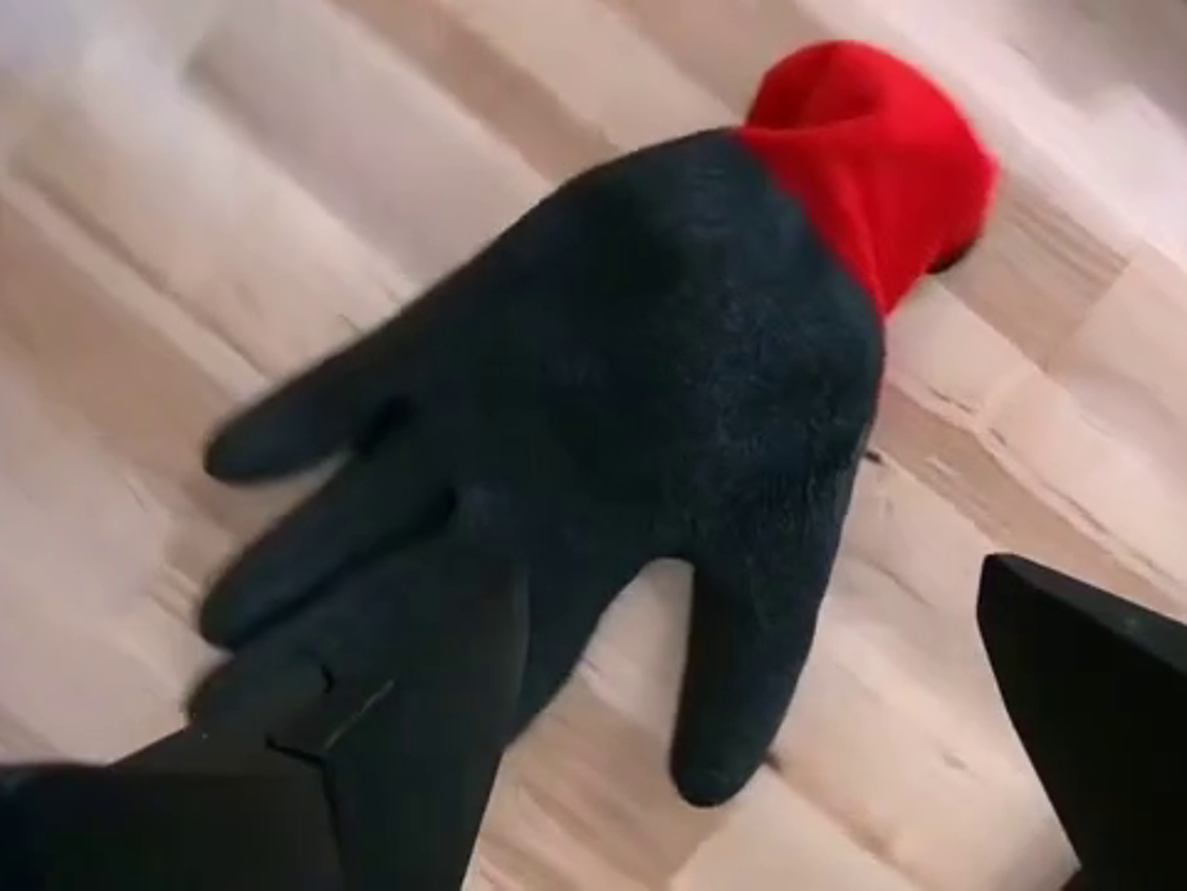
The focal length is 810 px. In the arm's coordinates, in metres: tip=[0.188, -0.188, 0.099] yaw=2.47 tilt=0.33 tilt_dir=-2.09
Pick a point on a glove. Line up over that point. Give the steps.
Glove: at (597, 417)
Where the gripper would land: (755, 512)
Error right in the picture ≈ -0.039 m
Error up in the picture ≈ 0.023 m
Picture right, in the arm's axes = (cos(yaw), sin(yaw)) = (cos(2.47), sin(2.47)) = (-0.783, 0.622)
Picture up, in the arm's axes = (-sin(yaw), cos(yaw)) = (-0.622, -0.783)
Move = error right × picture right + error up × picture up = -0.039 × (-0.783, 0.622) + 0.023 × (-0.622, -0.783) = (0.016, -0.042) m
Goal = tip + move = (0.188, -0.188) + (0.016, -0.042) = (0.204, -0.230) m
Length of the move = √(0.016² + (-0.042)²) = 0.045 m
Lined up already (within 0.02 m)? 0.045 ≥ 0.02, so no
